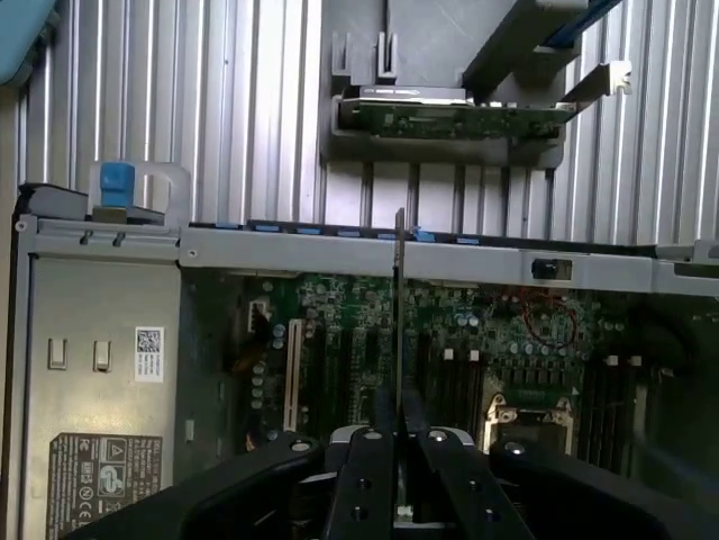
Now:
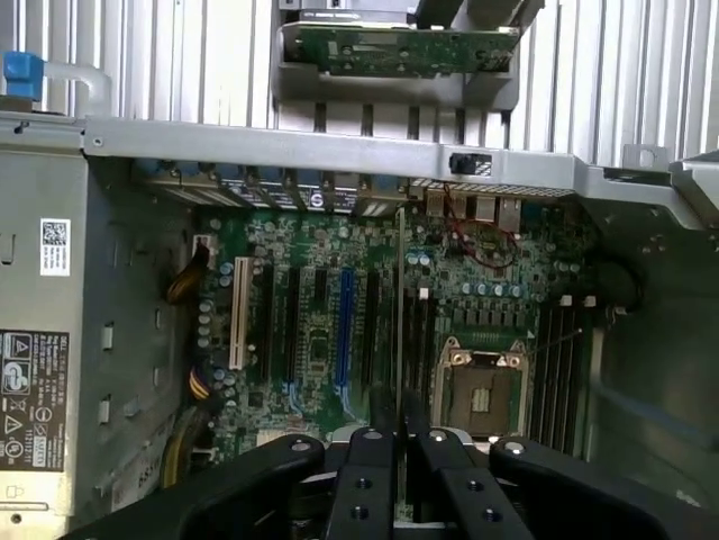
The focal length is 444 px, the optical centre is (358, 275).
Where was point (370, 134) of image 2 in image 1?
[415, 191]
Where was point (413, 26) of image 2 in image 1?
[471, 101]
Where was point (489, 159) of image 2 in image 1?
[569, 264]
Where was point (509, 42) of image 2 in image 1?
[565, 116]
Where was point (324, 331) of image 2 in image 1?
[374, 390]
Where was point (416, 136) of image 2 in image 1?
[462, 195]
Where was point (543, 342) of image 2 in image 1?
[587, 399]
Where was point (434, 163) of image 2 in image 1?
[517, 270]
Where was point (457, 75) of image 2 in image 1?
[505, 139]
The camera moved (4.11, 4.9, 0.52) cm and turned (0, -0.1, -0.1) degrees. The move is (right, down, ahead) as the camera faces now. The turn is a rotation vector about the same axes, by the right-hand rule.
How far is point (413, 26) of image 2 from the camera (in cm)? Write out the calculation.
Match in image 1: (471, 101)
Lens distortion: small
With the camera's turn undone = (471, 101) rotated by (0, 0.1, 0.1) degrees = (472, 101)
Parallax in y = 101 − 26 = 75 px
Pixels from centre = 101 − 275 = -174 px
Depth = (focal length × move down − pixels from centre × move ahead) ÷ parallax = (444 × 4.9 − (-174) × 0.52) ÷ 75 = (2175.6 − (-90.48)) ÷ 75 = 2266.08 ÷ 75 = 30.2 cm
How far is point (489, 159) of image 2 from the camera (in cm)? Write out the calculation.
Match in image 1: (569, 264)
Lens distortion: small
With the camera's turn undone = (569, 264) rotated by (0, 0.1, 0.1) degrees = (570, 264)
Parallax in y = 264 − 159 = 105 px
Pixels from centre = 264 − 275 = -11 px
Depth = (focal length × move down − pixels from centre × move ahead) ÷ parallax = (444 × 4.9 − (-11) × 0.52) ÷ 105 = (2175.6 − (-5.72)) ÷ 105 = 2181.32 ÷ 105 = 20.8 cm
